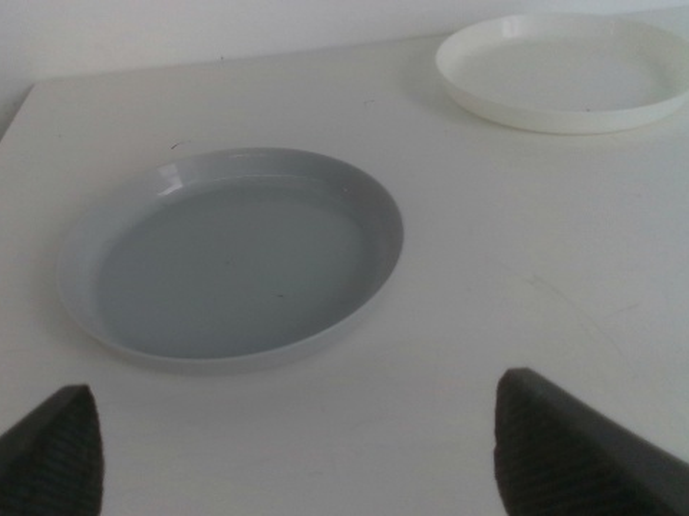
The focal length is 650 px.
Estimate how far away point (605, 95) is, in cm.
49.0
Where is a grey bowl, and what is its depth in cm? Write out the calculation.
Position in the image: (233, 257)
Opposite edges: (63, 278), (403, 230)
Span in the image = sqrt((403 - 63)**2 + (278 - 230)**2) = 343 px
Physical span ~ 19.2 cm
Distance = focal length * physical span / span in the image = 650 * 19.2 / 343 = 36.4 cm
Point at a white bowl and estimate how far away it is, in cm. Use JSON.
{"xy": [570, 72], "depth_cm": 52.5}
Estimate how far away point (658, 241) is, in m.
0.353
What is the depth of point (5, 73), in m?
0.609
